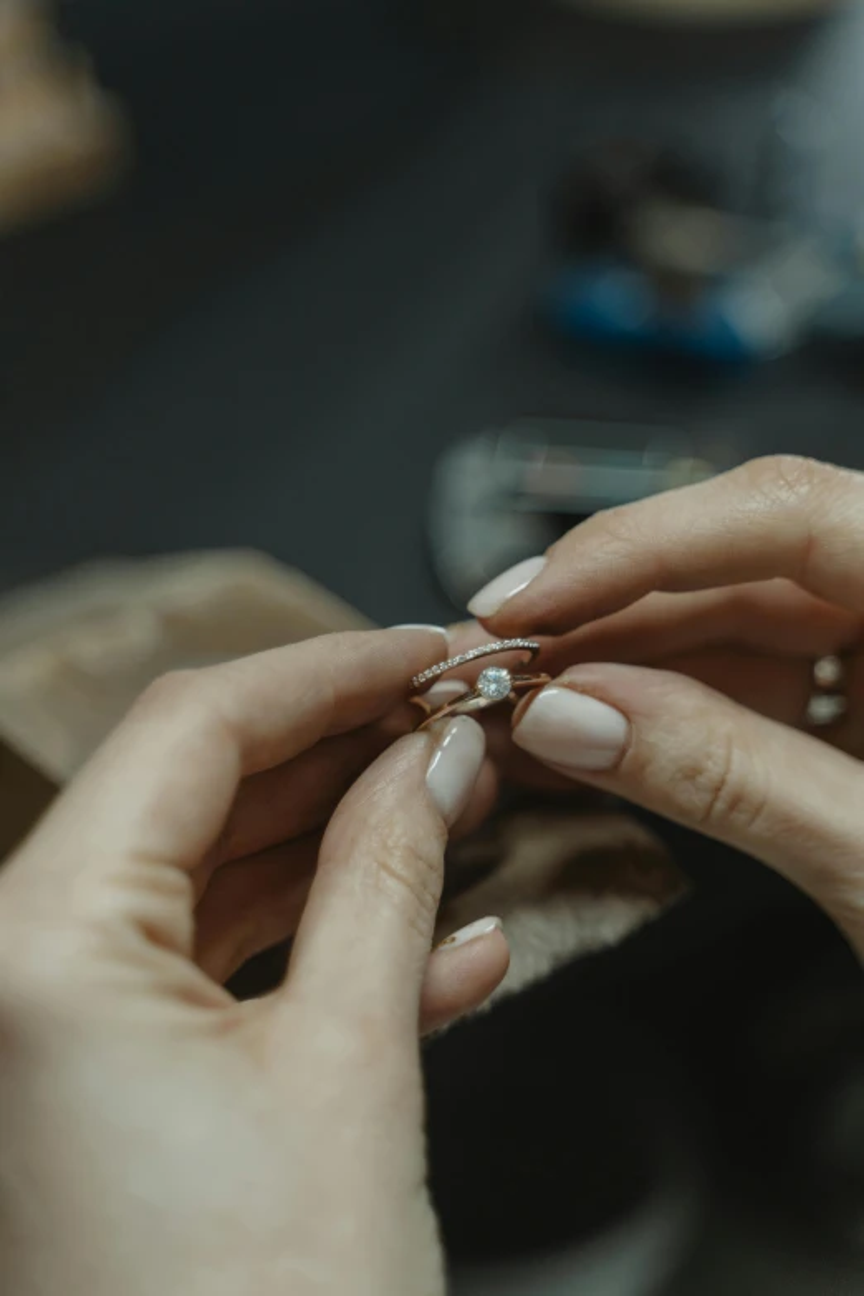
Give the true size of the ring at [485, 682] along its longest axis. Use mm. Tell me briefly.
Answer: close to 18 millimetres
